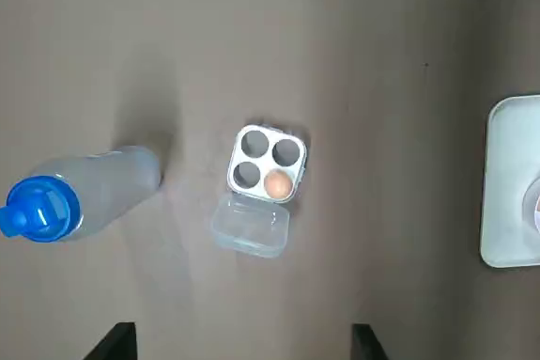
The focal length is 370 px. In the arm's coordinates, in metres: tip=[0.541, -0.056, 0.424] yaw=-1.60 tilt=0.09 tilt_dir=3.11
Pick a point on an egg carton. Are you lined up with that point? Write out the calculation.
Egg carton: pixel (266, 164)
Where the gripper would land: (264, 189)
Gap right in the picture ~ 0.003 m
Gap up in the picture ~ 0.035 m
Picture right, in the arm's axes = (cos(yaw), sin(yaw)) = (cos(-1.60), sin(-1.60)) = (-0.029, -1.000)
Picture up, in the arm's axes = (-sin(yaw), cos(yaw)) = (1.000, -0.029)
Move = gap right * picture right + gap up * picture up = 0.003 * (-0.029, -1.000) + 0.035 * (1.000, -0.029) = (0.035, -0.004) m
Target = tip + move = (0.541, -0.056) + (0.035, -0.004) = (0.576, -0.060) m
Length of the move = sqrt(0.035**2 + (-0.004)**2) = 0.035 m
Lined up (within 0.02 m)? 0.035 >= 0.02, so no
